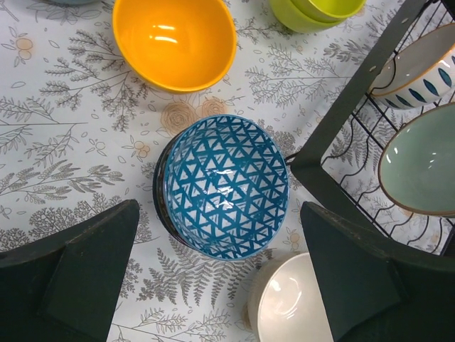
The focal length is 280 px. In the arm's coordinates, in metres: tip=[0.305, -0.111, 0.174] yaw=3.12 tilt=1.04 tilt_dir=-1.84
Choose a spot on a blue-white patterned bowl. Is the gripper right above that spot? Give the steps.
Blue-white patterned bowl: at (226, 185)
Spot straight below the gripper: (178, 206)
Error right in the picture ≈ 0.052 m
Error up in the picture ≈ 0.020 m
Picture right, in the arm's axes = (cos(yaw), sin(yaw)) = (cos(3.12), sin(3.12)) = (-1.000, 0.022)
Picture up, in the arm's axes = (-sin(yaw), cos(yaw)) = (-0.022, -1.000)
Move = error right * picture right + error up * picture up = 0.052 * (-1.000, 0.022) + 0.020 * (-0.022, -1.000) = (-0.052, -0.019) m
Goal = tip + move = (0.305, -0.111) + (-0.052, -0.019) = (0.253, -0.130) m
Length of the move = sqrt((-0.052)^2 + (-0.019)^2) = 0.055 m
Lined up (within 0.02 m)? 0.055 >= 0.02, so no
